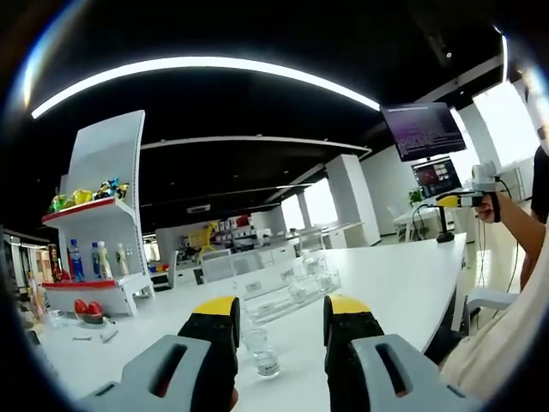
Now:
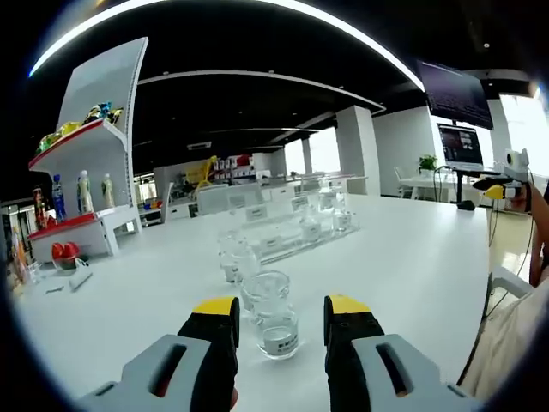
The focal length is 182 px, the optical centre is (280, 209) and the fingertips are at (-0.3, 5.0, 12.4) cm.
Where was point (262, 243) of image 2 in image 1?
[259, 309]
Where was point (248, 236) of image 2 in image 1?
[248, 305]
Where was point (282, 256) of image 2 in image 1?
[275, 316]
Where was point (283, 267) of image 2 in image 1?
[276, 324]
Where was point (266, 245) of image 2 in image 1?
[262, 310]
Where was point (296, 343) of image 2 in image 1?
[279, 367]
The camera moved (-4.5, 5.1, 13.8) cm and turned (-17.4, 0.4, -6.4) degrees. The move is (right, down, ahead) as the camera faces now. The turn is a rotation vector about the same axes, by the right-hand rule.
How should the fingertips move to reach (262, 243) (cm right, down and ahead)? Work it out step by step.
Match in image 1: (259, 309)
Lens distortion: too large to triangulate
Depth by eye ~ 36.8 cm
Right of the camera ~ -3.8 cm
Down from the camera ~ 7.0 cm
Offset = (right, down, depth) - fingertips = (-3.8, 7.0, 36.8) - (-0.3, 5.0, 12.4) = (-3.5, 2.0, 24.4) cm
Between the fingers? no
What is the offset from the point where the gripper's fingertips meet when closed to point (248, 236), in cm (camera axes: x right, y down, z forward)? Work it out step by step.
Match in image 1: (248, 305)
Lens distortion: too large to triangulate
Depth by eye ~ 38.0 cm
Right of the camera ~ -6.8 cm
Down from the camera ~ 5.8 cm
Offset = (right, down, depth) - fingertips = (-6.8, 5.8, 38.0) - (-0.3, 5.0, 12.4) = (-6.5, 0.8, 25.6) cm
Between the fingers? no
